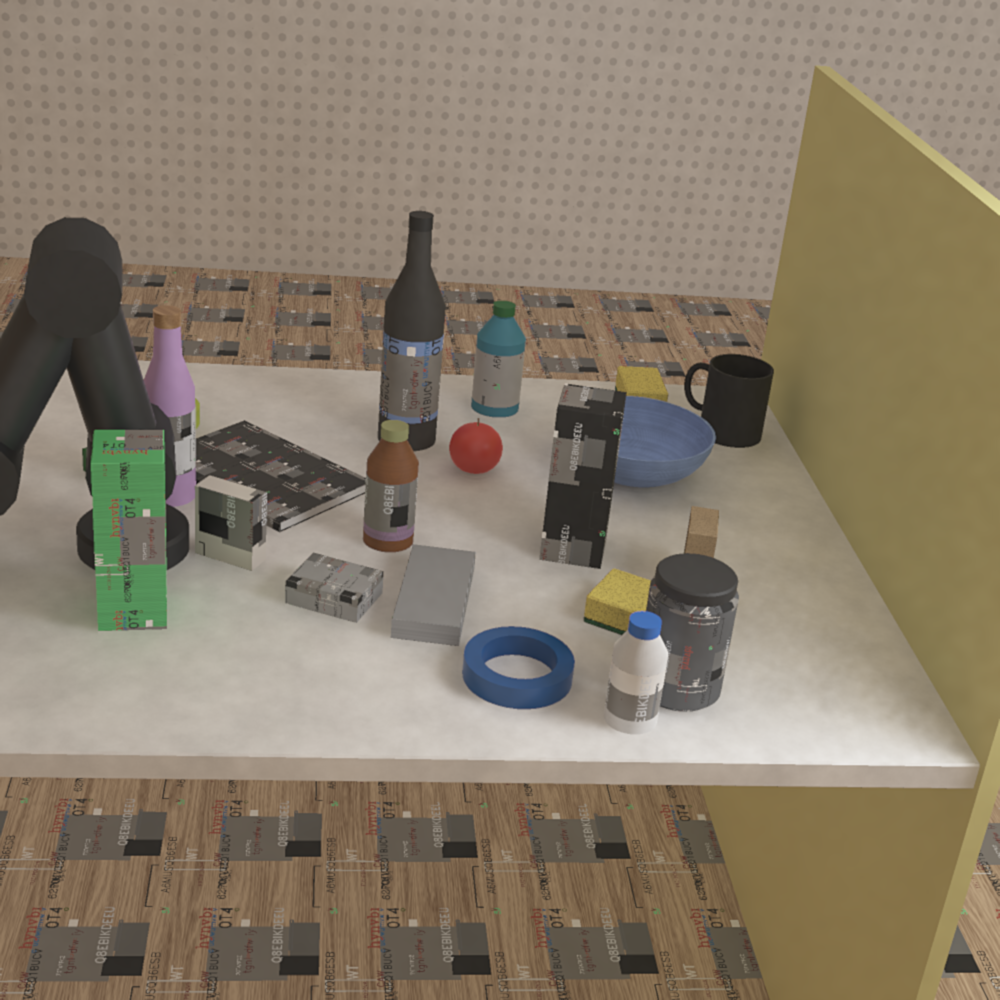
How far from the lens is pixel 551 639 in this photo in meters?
1.531

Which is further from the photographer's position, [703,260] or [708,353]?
[703,260]

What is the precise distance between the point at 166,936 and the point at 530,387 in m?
0.911

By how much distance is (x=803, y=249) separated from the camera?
2.034m

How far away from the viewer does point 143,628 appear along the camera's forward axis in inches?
59.96

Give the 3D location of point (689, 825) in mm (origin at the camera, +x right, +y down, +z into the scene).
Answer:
(298, 511, 2376)

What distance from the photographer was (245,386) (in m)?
2.066

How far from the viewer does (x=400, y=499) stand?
1.675m

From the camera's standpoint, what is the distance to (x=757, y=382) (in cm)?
198.9

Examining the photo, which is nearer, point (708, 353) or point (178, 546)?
point (178, 546)

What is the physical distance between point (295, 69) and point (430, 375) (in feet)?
8.258

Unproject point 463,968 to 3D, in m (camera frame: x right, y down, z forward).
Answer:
(-0.050, 0.640, 2.067)

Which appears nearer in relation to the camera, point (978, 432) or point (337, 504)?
point (978, 432)

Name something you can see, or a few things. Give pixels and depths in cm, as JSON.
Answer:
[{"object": "box", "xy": [433, 595], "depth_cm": 158.6}]

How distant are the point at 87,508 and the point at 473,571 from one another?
45.2 cm

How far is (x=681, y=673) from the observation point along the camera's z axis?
4.771ft

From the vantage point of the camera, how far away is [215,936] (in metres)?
2.079

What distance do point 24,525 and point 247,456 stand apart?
0.289 meters
